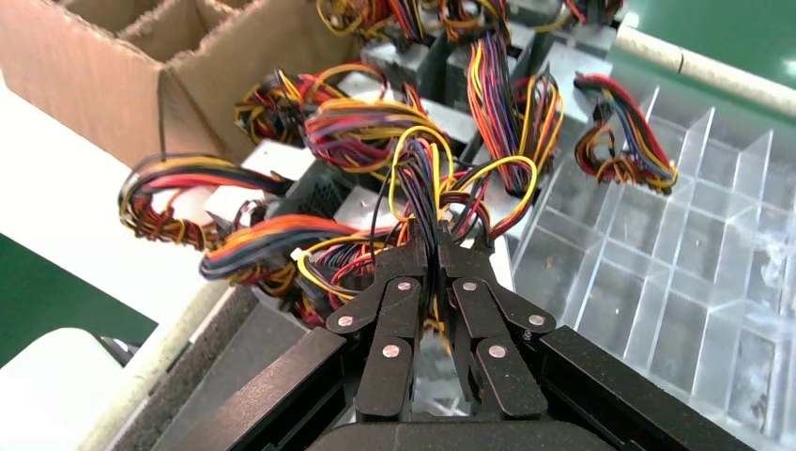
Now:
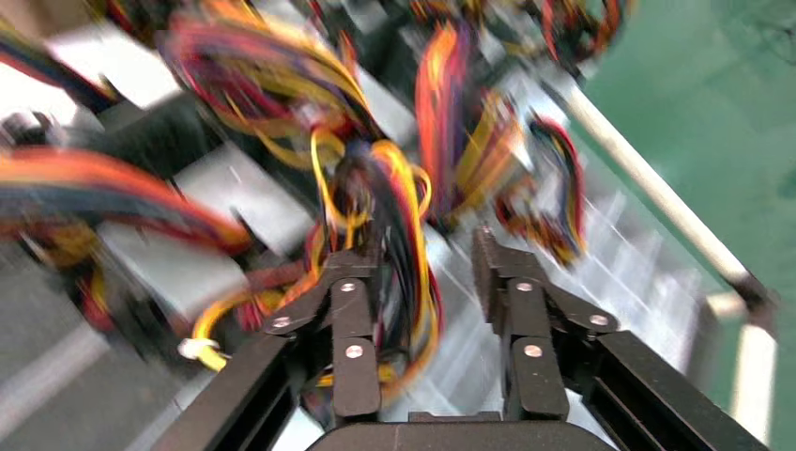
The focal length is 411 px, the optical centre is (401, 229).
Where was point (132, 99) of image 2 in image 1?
[291, 177]
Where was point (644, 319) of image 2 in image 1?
[788, 222]
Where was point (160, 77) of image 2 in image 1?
[301, 158]
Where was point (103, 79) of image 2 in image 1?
[273, 173]
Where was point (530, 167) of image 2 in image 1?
[587, 120]
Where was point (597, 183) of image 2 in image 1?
[682, 108]
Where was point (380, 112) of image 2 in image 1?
[449, 125]
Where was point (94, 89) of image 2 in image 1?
[272, 180]
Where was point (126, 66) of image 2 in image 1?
[281, 159]
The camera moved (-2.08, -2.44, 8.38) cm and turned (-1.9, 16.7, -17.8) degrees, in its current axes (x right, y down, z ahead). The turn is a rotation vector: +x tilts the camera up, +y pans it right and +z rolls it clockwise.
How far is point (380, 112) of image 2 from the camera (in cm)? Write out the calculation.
Match in image 1: (449, 125)
Lens distortion: small
Without the rotation = (449, 125) rotated by (1.9, -16.7, 17.8) degrees = (362, 112)
Disparity in x = 362 - 380 = -18 px
Pixels from centre = 362 - 401 = -39 px
Depth = (focal length * move right - pixels from centre * move ahead) / disparity = (411 * (-2.08) - (-39) * 8.38) / (-18) = (-854.88 - (-326.82)) / (-18) = -528.06 / (-18) = 29.3 cm
